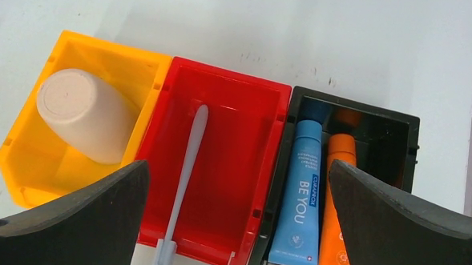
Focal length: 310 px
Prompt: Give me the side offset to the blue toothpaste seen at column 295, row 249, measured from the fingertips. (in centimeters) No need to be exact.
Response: Right by 5 centimeters.

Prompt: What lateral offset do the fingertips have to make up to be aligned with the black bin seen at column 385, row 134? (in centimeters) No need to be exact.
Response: Right by 15 centimeters.

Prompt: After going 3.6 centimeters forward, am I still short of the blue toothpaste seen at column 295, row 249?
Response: No.

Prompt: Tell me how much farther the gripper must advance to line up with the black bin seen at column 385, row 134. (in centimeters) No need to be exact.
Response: 12 centimeters.

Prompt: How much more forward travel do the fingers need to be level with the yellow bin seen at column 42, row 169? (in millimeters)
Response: 94 millimeters.

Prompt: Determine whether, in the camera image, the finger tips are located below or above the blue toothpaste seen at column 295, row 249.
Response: Above.

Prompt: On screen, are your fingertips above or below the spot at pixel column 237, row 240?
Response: Above.

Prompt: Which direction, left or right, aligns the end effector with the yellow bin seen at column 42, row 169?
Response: Left.

